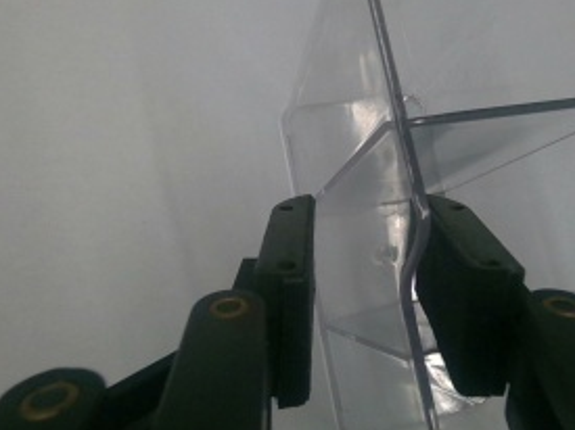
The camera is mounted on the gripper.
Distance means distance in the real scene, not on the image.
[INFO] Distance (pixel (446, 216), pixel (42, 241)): 13.1 centimeters
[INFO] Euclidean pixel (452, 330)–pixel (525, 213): 12.9 centimeters
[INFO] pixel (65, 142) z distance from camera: 16.1 centimeters
